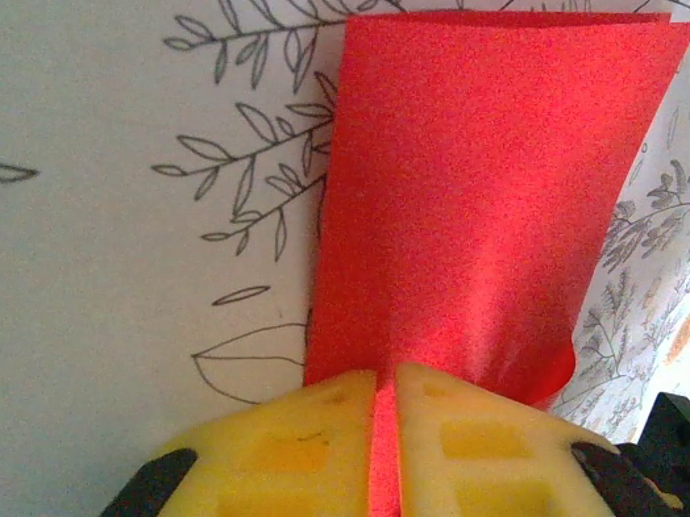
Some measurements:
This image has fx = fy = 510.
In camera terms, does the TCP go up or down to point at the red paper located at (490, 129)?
up
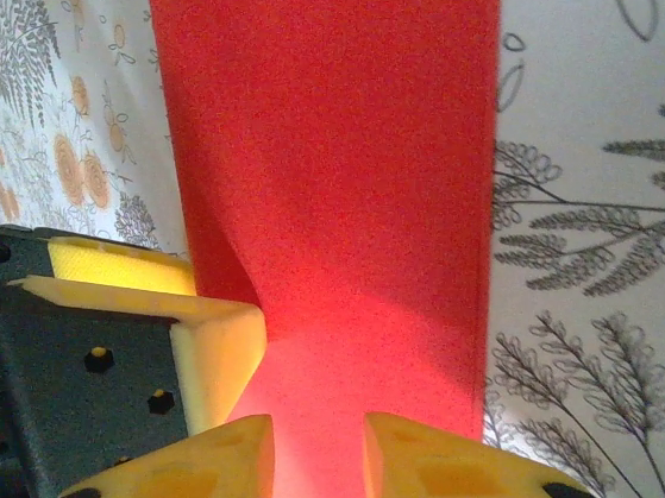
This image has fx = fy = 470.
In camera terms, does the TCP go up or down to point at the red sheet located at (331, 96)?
up
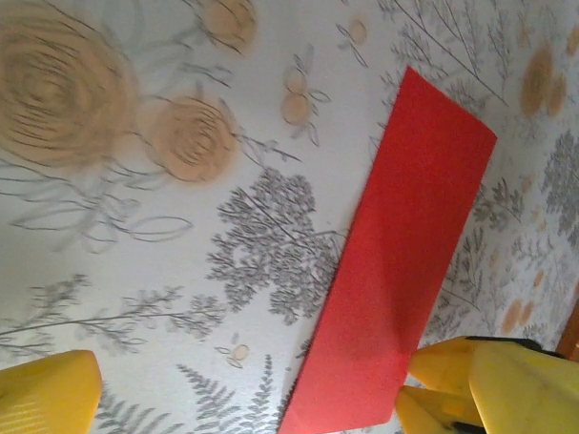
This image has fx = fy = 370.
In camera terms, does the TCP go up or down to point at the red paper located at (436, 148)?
up
